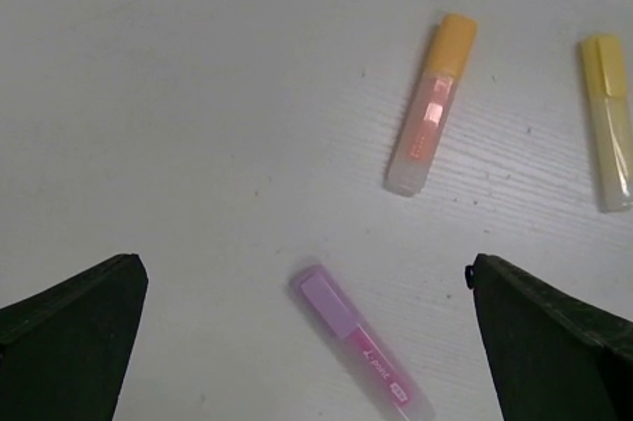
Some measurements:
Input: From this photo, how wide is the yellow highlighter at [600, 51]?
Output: around 2.2 centimeters
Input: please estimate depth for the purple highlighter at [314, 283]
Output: around 32.5 centimeters
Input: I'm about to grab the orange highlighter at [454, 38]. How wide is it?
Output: around 2.3 centimeters
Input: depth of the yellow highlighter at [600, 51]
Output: around 35.6 centimeters
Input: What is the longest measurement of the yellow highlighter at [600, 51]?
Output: around 11.6 centimeters
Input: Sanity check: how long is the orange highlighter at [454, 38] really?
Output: around 11.9 centimeters
